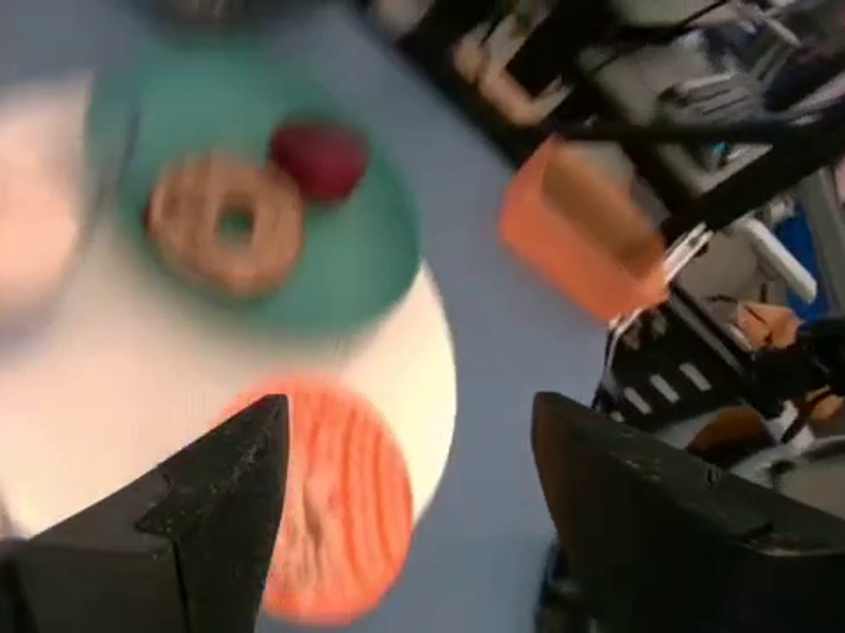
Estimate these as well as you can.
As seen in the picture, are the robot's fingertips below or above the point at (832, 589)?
above
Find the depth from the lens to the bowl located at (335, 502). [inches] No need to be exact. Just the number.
12
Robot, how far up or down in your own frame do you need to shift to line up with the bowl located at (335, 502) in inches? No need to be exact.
5 down
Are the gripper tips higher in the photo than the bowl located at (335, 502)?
yes
